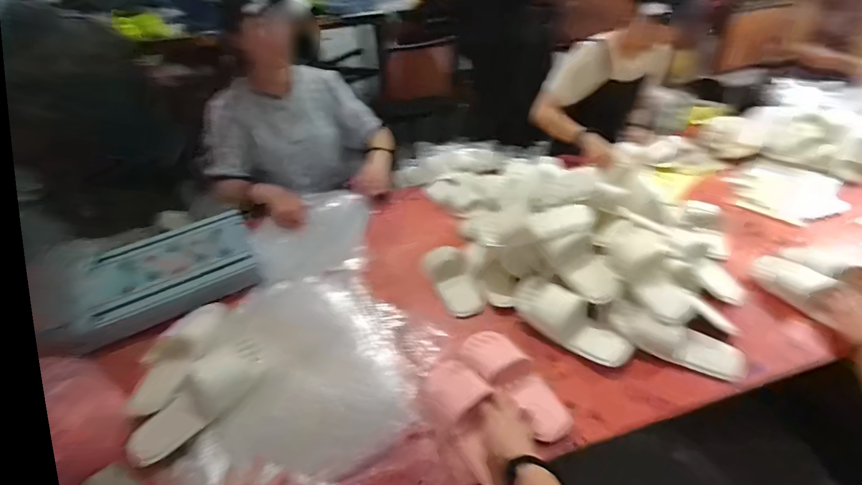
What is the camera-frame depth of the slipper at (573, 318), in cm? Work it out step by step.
Edges: (517, 286), (629, 361)
Actual span across the view ≈ 27.2 cm
Span in the image = √((629 − 517)² + (361 − 286)²) = 135 px
Focal length ≈ 420 px
Distance from the camera = focal length × actual span ÷ span in the image = 420 × 27.2 ÷ 135 = 84.6 cm
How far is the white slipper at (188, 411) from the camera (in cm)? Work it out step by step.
Edges: (126, 451), (261, 351)
Actual span across the view ≈ 31.4 cm
Span in the image = √((261 − 126)² + (451 − 351)²) = 168 px
Distance from the camera = focal length × actual span ÷ span in the image = 420 × 31.4 ÷ 168 = 78.5 cm
